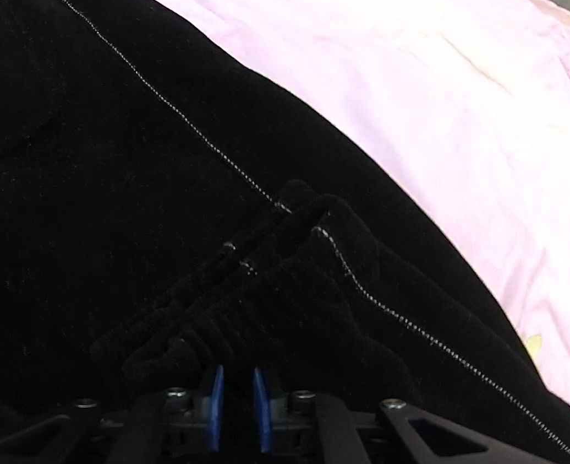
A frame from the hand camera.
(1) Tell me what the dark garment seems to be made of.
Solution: It seems to be made of a soft, velvety fabric.
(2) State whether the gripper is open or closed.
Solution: Slightly open
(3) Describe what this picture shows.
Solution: A robot gripper is over a black, velvety garment with white stitching, which lies on a pale pink cloth.
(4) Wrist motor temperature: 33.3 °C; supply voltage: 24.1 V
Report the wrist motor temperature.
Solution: The wrist motor temperature is 33.3 °C.
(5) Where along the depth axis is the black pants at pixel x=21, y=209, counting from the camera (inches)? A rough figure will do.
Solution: About 6 inches from the camera.
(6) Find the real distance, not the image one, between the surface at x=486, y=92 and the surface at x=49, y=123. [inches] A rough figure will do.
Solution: Somewhere around 15 inches.
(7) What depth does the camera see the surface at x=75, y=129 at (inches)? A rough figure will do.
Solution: It's 7 inches away.
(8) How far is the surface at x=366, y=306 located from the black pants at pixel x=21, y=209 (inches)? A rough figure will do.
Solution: I get 6 inches.
